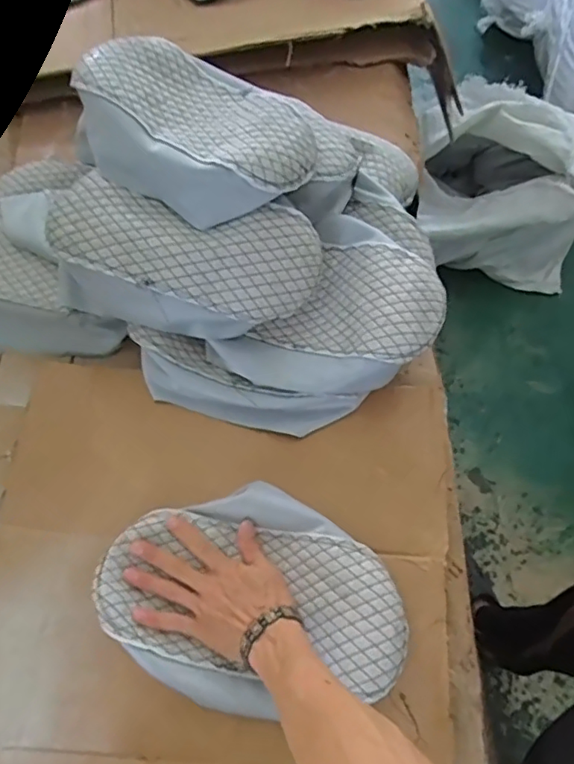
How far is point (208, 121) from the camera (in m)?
0.64
